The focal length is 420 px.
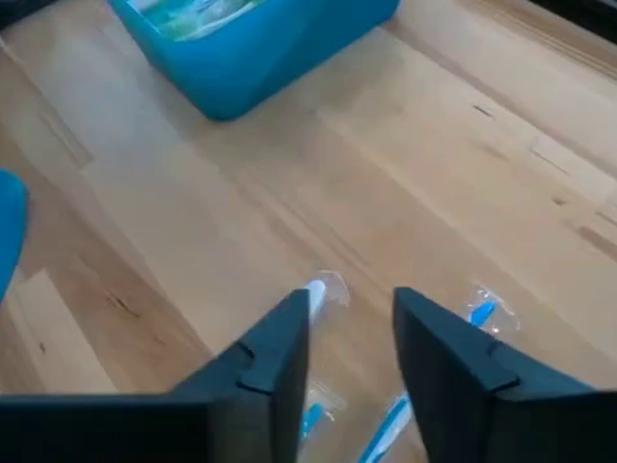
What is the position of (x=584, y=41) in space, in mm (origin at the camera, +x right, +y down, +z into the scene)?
(186, -128, 274)

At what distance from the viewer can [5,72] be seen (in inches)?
12.02

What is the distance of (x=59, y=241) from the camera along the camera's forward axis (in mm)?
236

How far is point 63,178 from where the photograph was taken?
257 millimetres

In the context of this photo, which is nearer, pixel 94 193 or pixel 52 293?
pixel 52 293

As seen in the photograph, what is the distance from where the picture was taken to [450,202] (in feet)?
0.745

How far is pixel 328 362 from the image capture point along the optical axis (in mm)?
194

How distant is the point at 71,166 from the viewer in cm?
26.0

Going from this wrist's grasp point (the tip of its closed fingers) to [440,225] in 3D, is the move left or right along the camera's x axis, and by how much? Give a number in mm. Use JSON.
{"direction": "right", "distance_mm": 57}

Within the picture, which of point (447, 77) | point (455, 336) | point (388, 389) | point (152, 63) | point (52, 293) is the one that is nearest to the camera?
point (455, 336)

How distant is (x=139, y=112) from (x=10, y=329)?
149 mm

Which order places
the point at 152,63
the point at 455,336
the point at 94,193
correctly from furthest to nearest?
the point at 152,63 → the point at 94,193 → the point at 455,336

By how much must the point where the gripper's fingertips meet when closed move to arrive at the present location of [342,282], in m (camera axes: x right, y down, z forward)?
(0.004, 0.007, 0.102)

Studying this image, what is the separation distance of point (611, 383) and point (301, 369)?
16.9 centimetres

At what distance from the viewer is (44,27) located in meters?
0.327

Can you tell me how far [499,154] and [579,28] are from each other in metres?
0.129

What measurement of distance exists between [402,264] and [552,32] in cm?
20.6

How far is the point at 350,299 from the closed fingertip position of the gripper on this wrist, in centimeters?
9.9

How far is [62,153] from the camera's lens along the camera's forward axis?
0.871 feet

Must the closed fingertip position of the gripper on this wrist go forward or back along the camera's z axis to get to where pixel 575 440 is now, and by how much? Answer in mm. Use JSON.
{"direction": "back", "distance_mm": 67}

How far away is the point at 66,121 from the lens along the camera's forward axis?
0.278 metres

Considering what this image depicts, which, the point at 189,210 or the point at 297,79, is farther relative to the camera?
the point at 297,79

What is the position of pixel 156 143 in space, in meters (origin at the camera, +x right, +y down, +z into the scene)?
(-0.095, -0.055, 0.263)

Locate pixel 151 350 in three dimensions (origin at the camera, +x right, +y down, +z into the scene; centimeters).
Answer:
(-7.6, 5.8, 20.3)

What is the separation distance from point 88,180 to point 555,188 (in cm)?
27.1

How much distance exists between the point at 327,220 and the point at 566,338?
12.9 cm

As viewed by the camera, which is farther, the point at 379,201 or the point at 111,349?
the point at 379,201
